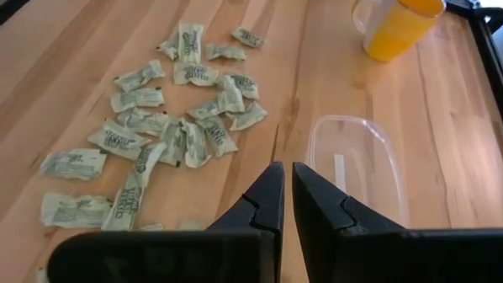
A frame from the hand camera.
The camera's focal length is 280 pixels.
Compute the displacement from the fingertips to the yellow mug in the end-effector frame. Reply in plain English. The yellow mug is 172 mm right, 66 mm up and 304 mm forward.
